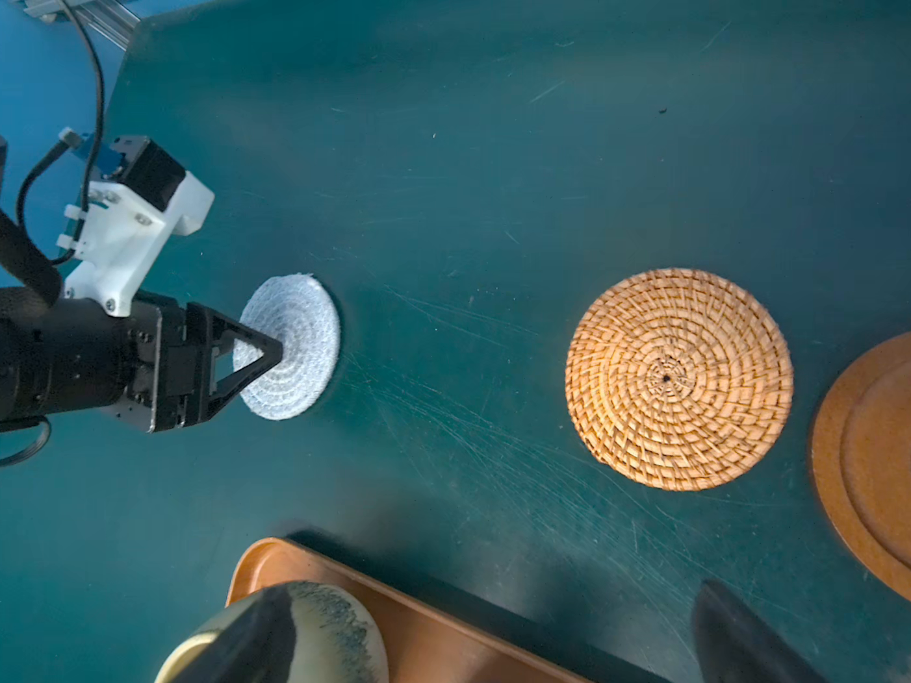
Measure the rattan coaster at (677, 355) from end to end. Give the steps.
Physical span ≈ 10.7 cm
Endpoints: (679, 269), (679, 490)
Span in pixels = 490 − 269 = 221 px
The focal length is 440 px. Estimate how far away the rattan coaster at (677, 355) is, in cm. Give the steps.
Distance = focal length × physical span ÷ span in pixels = 440 × 10.7 ÷ 221 = 21.3 cm
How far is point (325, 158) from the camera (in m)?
0.361
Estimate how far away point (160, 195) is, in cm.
23.7
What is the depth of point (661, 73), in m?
0.258
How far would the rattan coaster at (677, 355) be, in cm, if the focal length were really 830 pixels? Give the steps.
Distance = focal length × physical span ÷ span in pixels = 830 × 10.7 ÷ 221 = 40.2 cm
